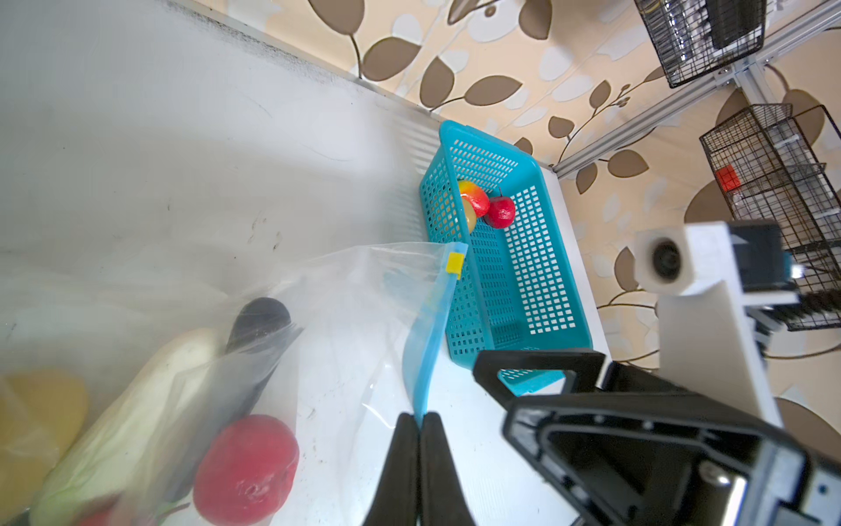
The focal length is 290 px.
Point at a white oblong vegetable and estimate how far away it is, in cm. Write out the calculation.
Position in the image: (92, 475)
Opposite edges: (104, 412), (146, 447)
Span in pixels = √((146 - 104)² + (447 - 412)²) = 55 px
Actual span ≈ 3.3 cm
Distance from the camera = focal length × actual span / span in pixels = 290 × 3.3 / 55 = 17.4 cm
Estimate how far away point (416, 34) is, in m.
0.46
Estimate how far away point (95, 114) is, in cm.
26.3
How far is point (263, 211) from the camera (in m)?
0.33
